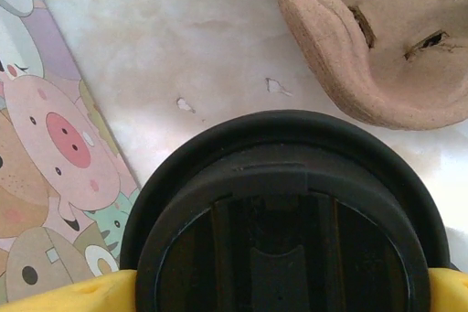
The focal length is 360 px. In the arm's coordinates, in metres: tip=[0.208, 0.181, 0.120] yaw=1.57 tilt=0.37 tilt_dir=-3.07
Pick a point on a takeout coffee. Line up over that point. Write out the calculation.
Takeout coffee: at (281, 239)
Going straight down, the gripper lands at: (283, 287)
Offset right in the picture ≈ -0.001 m
Offset up in the picture ≈ 0.016 m
Picture right, in the arm's axes = (cos(yaw), sin(yaw)) = (cos(1.57), sin(1.57)) = (0.001, 1.000)
Picture up, in the arm's axes = (-sin(yaw), cos(yaw)) = (-1.000, 0.001)
Move = offset right · picture right + offset up · picture up = -0.001 · (0.001, 1.000) + 0.016 · (-1.000, 0.001) = (-0.016, -0.001) m
Target = tip + move = (0.208, 0.181) + (-0.016, -0.001) = (0.192, 0.180) m
Length of the move = √((-0.016)² + (-0.001)²) = 0.016 m
Lined up before the move (within 0.02 m)? 0.016 < 0.02, so yes
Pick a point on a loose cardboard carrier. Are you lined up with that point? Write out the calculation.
Loose cardboard carrier: at (427, 28)
Going straight down, the gripper lands at: (283, 287)
Offset right in the picture ≈ 0.063 m
Offset up in the picture ≈ 0.084 m
Picture right, in the arm's axes = (cos(yaw), sin(yaw)) = (cos(1.57), sin(1.57)) = (0.001, 1.000)
Picture up, in the arm's axes = (-sin(yaw), cos(yaw)) = (-1.000, 0.001)
Move = offset right · picture right + offset up · picture up = 0.063 · (0.001, 1.000) + 0.084 · (-1.000, 0.001) = (-0.084, 0.063) m
Target = tip + move = (0.208, 0.181) + (-0.084, 0.063) = (0.124, 0.244) m
Length of the move = √((-0.084)² + 0.063²) = 0.105 m
Lined up (within 0.02 m)? 0.105 ≥ 0.02, so no
